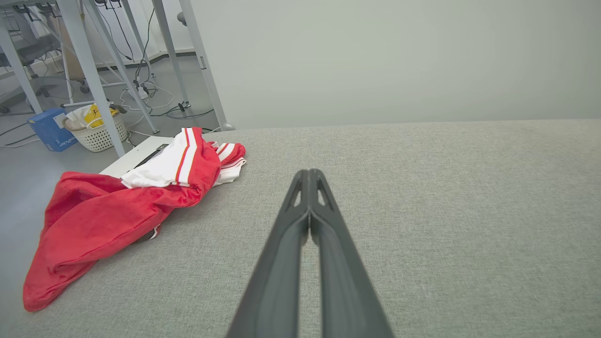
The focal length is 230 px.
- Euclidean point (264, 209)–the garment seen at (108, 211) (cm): 17
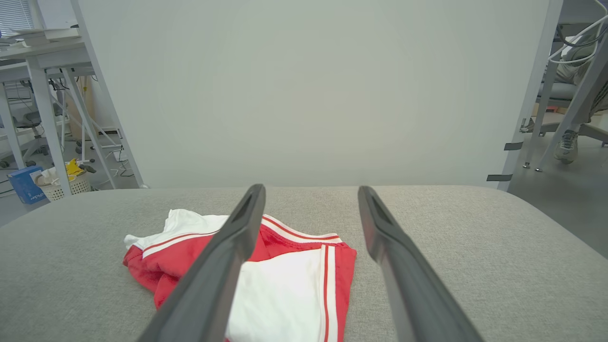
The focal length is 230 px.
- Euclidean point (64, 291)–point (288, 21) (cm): 64
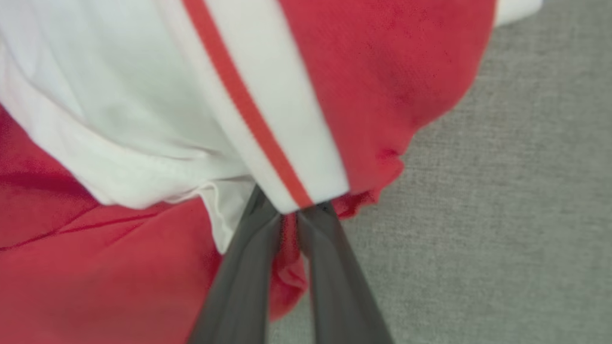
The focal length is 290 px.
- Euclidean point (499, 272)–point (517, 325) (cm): 2
